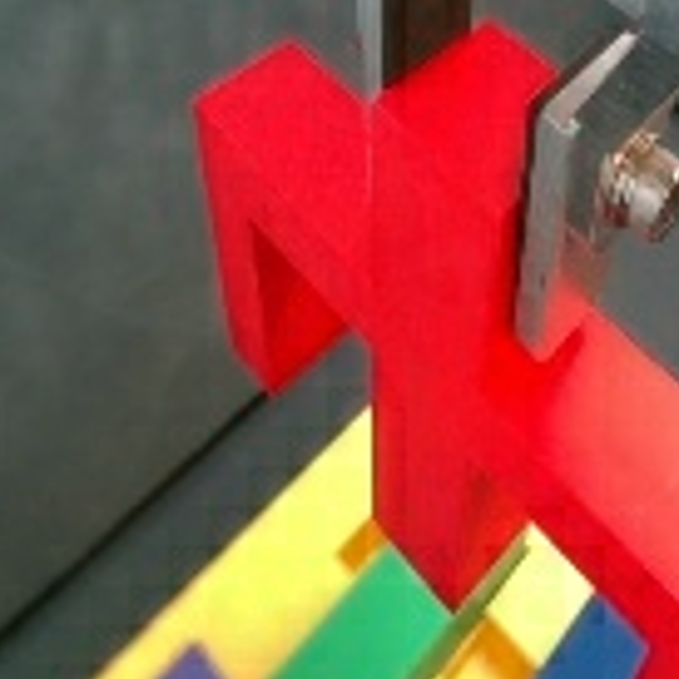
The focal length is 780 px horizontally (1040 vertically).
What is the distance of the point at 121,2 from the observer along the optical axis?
0.433 meters

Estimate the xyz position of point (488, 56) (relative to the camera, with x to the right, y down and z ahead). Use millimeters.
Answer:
(28, -40, 145)

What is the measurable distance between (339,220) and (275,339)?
57 mm

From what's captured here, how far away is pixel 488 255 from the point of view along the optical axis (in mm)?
127

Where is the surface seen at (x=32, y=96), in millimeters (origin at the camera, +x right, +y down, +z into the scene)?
(-151, -90, 410)

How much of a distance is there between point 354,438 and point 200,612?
0.316 ft

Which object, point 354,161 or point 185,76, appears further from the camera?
point 185,76

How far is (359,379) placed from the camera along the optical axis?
1.581 feet

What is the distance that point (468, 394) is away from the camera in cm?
14.6

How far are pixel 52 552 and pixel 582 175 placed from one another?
36.0cm

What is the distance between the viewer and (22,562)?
1.308ft

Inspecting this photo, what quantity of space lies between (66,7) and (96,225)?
0.083 meters

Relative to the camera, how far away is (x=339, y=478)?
1.234 feet

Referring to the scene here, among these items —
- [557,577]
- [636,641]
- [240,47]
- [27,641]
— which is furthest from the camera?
[240,47]

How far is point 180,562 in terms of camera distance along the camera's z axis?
418mm

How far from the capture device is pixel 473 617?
0.333 meters

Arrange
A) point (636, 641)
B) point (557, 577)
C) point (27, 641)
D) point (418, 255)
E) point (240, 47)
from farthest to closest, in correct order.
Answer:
point (240, 47) → point (27, 641) → point (557, 577) → point (636, 641) → point (418, 255)

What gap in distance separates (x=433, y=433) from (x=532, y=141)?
6.1 centimetres

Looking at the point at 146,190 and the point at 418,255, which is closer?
the point at 418,255

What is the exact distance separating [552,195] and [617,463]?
4.4 centimetres

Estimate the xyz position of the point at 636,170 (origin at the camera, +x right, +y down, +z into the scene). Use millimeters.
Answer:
(43, -18, 108)

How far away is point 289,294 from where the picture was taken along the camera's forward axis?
219mm
